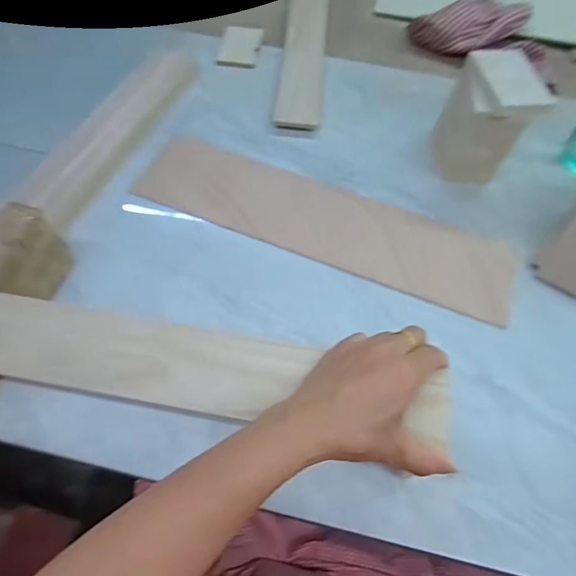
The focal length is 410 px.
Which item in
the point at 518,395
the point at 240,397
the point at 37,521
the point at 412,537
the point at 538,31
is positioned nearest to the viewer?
the point at 240,397

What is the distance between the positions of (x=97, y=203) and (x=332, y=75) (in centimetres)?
47.3

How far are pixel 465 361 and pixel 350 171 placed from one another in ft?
1.16

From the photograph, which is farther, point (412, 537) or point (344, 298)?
point (344, 298)

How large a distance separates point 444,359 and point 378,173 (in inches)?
16.23

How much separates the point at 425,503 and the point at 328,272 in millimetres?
288

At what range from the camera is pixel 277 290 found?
53.9 centimetres

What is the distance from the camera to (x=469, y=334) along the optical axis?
516 millimetres

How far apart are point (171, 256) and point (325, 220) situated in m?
0.22

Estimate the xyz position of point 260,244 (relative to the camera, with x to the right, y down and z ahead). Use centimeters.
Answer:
(-3.9, -6.1, 57.9)

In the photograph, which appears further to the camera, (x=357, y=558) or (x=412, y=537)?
(x=357, y=558)

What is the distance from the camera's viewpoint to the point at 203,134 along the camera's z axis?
69.1cm

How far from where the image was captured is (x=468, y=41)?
0.82 metres

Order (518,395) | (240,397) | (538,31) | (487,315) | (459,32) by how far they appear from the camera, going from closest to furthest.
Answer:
(240,397), (518,395), (487,315), (459,32), (538,31)

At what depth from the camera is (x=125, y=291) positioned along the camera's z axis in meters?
0.52

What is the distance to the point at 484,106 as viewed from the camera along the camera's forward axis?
54.9 centimetres

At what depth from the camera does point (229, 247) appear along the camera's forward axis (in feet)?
1.90

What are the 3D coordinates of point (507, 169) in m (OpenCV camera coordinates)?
(0.361, -0.195, 0.676)

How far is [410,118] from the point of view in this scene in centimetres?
71.6

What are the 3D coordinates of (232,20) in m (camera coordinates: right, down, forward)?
(-0.113, -0.551, 0.848)

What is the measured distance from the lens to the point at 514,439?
0.46 meters

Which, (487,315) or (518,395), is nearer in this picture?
(518,395)

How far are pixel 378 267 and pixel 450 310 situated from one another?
0.11 m
